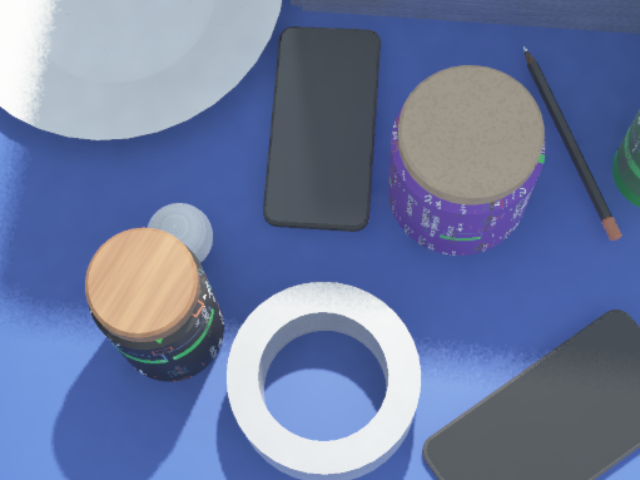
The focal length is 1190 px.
- What's the distance from my viewpoint to the jar at (465, 159)? [m] Return JSON.
- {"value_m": 0.673}
- depth from camera for the plate at (114, 8)
[m] Return JSON.
- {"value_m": 0.824}
- The plate at (114, 8) from the phone at (557, 425), distance? [m] Return JSON.
- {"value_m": 0.407}
- i need the depth for the surface at (610, 94)
[m] Return JSON.
- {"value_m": 0.797}
